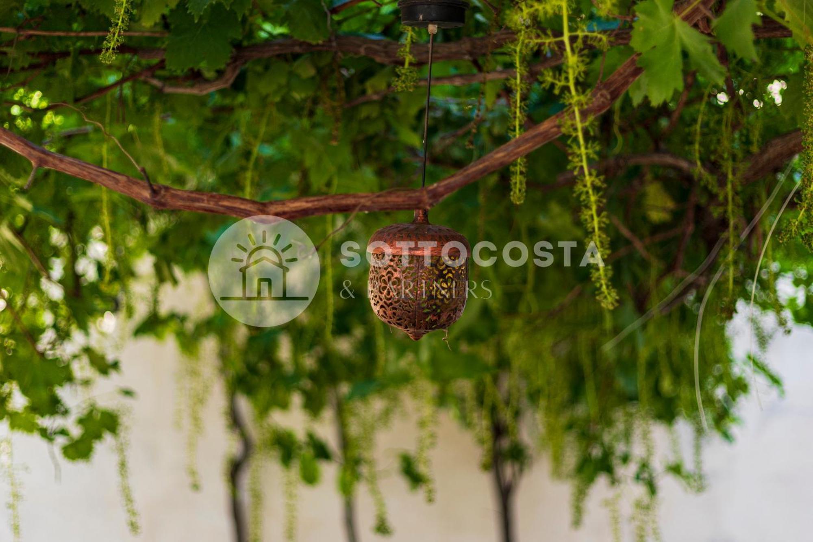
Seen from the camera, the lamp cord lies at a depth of 174 cm.
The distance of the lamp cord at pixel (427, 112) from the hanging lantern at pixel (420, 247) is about 19 cm.
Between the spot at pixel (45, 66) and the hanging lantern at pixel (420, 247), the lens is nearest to the hanging lantern at pixel (420, 247).
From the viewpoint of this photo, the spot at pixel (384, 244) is 174 cm away.
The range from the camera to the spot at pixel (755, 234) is 239 cm.
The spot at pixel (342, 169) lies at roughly 252 cm from the camera.
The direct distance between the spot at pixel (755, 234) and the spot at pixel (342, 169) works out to 82 cm.
